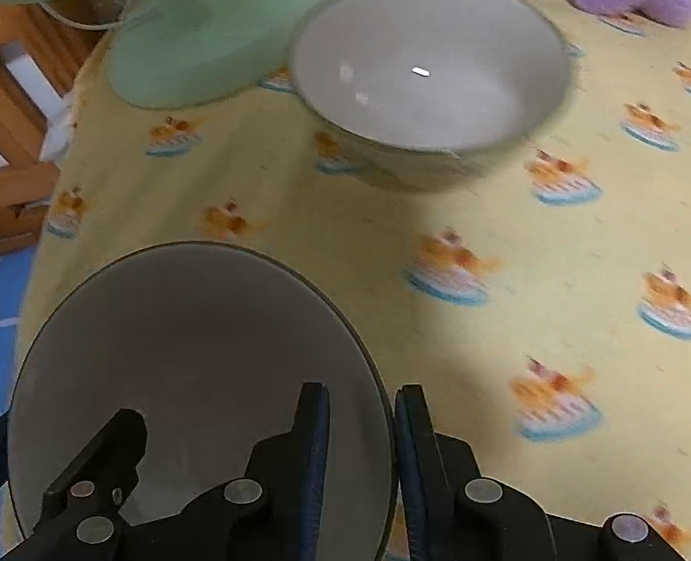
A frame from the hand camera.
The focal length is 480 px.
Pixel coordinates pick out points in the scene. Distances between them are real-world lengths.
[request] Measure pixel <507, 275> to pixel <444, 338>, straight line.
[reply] around 4.3cm
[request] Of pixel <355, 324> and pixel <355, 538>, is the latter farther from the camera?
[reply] nope
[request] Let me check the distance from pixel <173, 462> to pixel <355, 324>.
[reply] around 9.9cm
